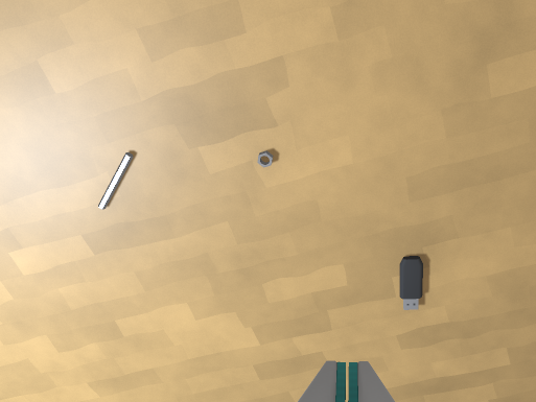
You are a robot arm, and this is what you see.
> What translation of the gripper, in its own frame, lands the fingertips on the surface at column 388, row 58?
The move is 0.02 m to the right, 0.06 m up and 0.23 m forward.
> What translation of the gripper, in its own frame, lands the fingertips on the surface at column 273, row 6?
The move is 0.05 m to the left, 0.09 m up and 0.23 m forward.
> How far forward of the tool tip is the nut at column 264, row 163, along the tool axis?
Around 0.23 m forward.
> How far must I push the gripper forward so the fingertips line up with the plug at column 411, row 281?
Approx. 0.23 m.
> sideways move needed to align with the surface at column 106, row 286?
It's 0.20 m to the left.
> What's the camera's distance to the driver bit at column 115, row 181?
0.35 m.
